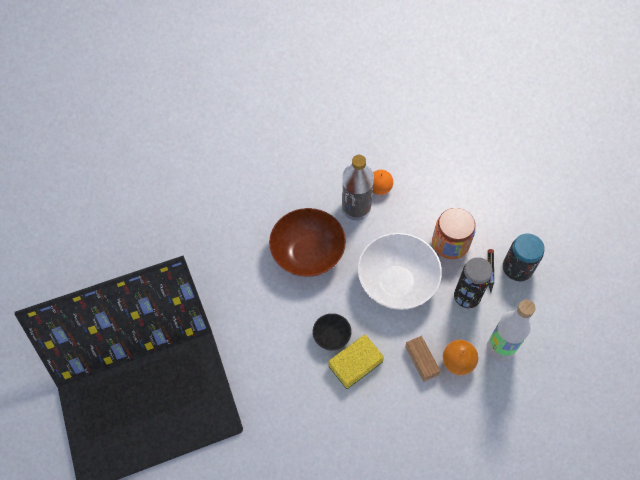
The straight-line distance between the bottle at (511, 332) and the jar at (523, 257) is 0.20 meters.
The range from the camera to the sponge at (356, 361) is 1.44 meters.
The estimated depth of the bottle at (511, 332) from the camera is 1.34 meters.
The spot at pixel (101, 426) sits 1.41 meters from the camera.
Of the two, the spot at pixel (89, 457) and the spot at pixel (470, 144), the farther is the spot at pixel (470, 144).
The depth of the jar at (523, 257) is 1.46 meters.
